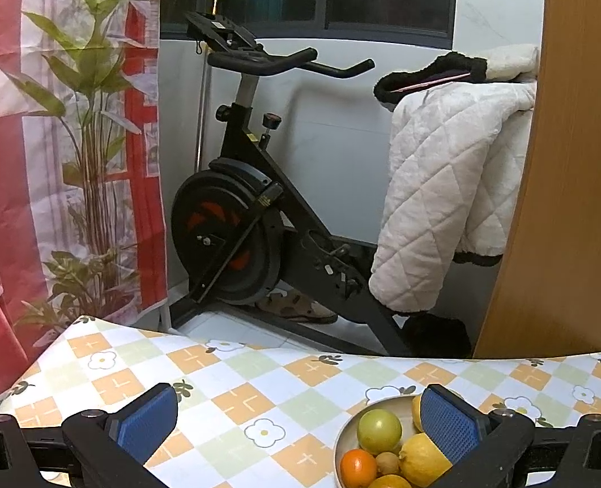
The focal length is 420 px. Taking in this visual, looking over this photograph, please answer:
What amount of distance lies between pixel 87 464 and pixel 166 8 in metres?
1.739

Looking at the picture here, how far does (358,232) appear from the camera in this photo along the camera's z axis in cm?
146.4

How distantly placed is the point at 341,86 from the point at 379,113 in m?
0.157

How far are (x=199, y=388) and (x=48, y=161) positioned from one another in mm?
644

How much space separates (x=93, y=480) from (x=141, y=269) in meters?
1.125

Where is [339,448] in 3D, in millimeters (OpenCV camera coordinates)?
(39, 200, 382)

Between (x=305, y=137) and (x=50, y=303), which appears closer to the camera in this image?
(x=50, y=303)

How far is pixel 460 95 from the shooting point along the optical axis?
0.800 meters

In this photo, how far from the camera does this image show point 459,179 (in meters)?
0.781

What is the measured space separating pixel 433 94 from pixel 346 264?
1.458 feet

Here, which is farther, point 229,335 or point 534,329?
point 229,335

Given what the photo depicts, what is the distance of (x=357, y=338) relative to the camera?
4.563 feet

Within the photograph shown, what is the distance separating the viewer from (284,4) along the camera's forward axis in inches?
58.53

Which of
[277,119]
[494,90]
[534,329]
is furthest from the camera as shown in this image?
[277,119]

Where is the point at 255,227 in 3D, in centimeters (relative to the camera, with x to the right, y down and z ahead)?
(-13.8, -5.2, 129.2)

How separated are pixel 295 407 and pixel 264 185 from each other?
860 millimetres

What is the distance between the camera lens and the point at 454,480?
64 millimetres

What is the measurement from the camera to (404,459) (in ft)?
1.129

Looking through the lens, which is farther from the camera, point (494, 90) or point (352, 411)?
point (494, 90)

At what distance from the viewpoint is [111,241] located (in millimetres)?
1011

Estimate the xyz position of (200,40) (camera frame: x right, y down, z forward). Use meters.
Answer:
(-0.294, -0.619, 1.147)

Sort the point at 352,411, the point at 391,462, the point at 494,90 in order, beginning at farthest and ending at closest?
the point at 494,90, the point at 352,411, the point at 391,462

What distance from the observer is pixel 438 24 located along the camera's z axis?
1.217m
